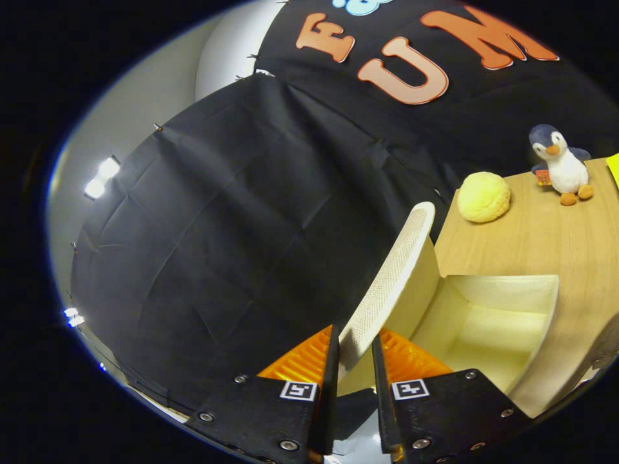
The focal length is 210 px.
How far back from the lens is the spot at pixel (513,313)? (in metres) about 0.219 m
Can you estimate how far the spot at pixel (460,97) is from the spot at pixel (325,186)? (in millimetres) about 665 mm
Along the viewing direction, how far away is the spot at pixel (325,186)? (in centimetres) about 86.0 cm
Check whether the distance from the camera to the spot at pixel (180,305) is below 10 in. no
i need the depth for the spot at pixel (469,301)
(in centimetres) about 29.8 cm
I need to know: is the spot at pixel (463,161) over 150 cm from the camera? no
